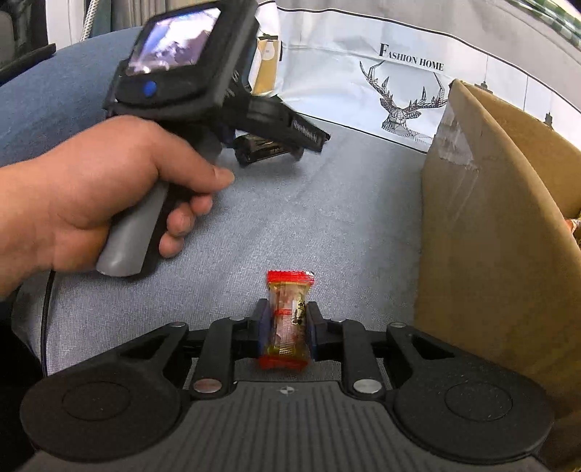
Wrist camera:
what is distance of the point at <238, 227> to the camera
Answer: 0.219 m
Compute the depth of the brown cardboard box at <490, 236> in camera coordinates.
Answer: 0.101 m
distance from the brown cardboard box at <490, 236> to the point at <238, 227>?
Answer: 0.179 m
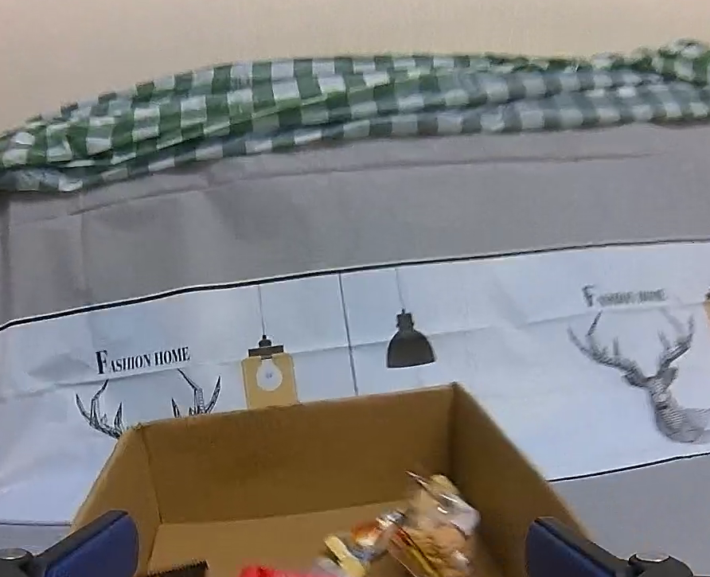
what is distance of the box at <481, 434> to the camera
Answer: 0.419 m
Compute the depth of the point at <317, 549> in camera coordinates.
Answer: 0.435 m
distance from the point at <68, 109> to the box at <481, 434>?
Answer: 0.772 m
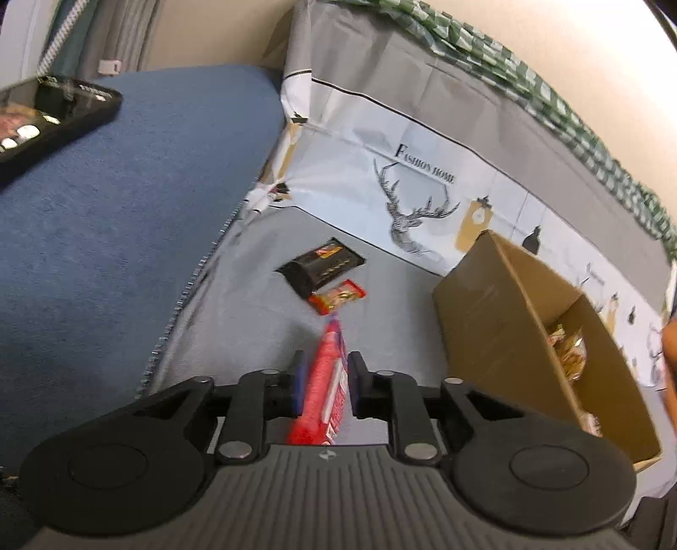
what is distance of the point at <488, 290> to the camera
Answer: 0.338 m
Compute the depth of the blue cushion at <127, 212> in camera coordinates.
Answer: 0.123 m
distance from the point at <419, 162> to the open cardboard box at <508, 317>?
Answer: 0.381 m
